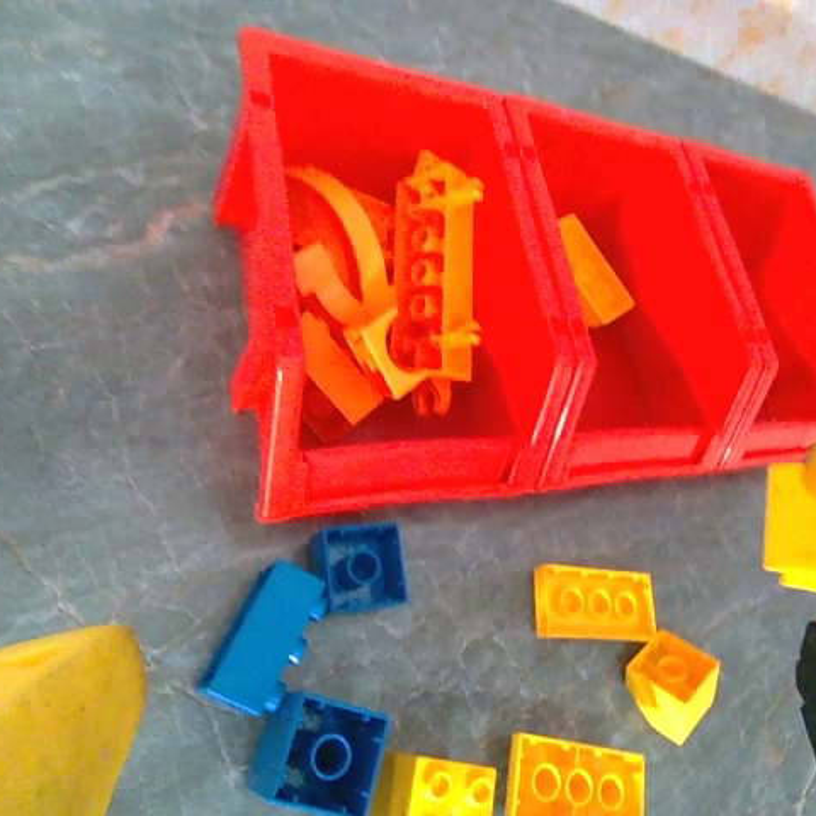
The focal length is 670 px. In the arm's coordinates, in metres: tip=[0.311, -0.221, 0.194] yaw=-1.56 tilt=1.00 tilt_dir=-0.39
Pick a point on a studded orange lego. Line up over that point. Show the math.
Studded orange lego: pixel (558, 777)
Where the gripper would land: (232, 693)
Error right in the image ≈ 0.133 m
Error up in the image ≈ -0.029 m
Image right, in the arm's axes = (cos(yaw), sin(yaw)) = (cos(-1.56), sin(-1.56)) = (0.011, -1.000)
Image up, in the arm's axes = (-sin(yaw), cos(yaw)) = (1.000, 0.011)
Move = error right × image right + error up × image up = 0.133 × (0.011, -1.000) + (-0.029) × (1.000, 0.011) = (-0.028, -0.133) m
Target = tip + move = (0.311, -0.221) + (-0.028, -0.133) = (0.283, -0.354) m
Length of the move = √((-0.028)² + (-0.133)²) = 0.136 m
Lined up to begin with (within 0.02 m)? 0.136 ≥ 0.02, so no
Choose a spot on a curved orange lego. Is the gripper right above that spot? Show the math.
Curved orange lego: pixel (327, 216)
Where the gripper would land: (232, 693)
Error right in the image ≈ 0.011 m
Error up in the image ≈ 0.186 m
Image right, in the arm's axes = (cos(yaw), sin(yaw)) = (cos(-1.56), sin(-1.56)) = (0.011, -1.000)
Image up, in the arm's axes = (-sin(yaw), cos(yaw)) = (1.000, 0.011)
Move = error right × image right + error up × image up = 0.011 × (0.011, -1.000) + 0.186 × (1.000, 0.011) = (0.186, -0.009) m
Target = tip + move = (0.311, -0.221) + (0.186, -0.009) = (0.497, -0.230) m
Length of the move = √(0.186² + (-0.009)²) = 0.186 m
Lined up (within 0.02 m)? 0.186 ≥ 0.02, so no
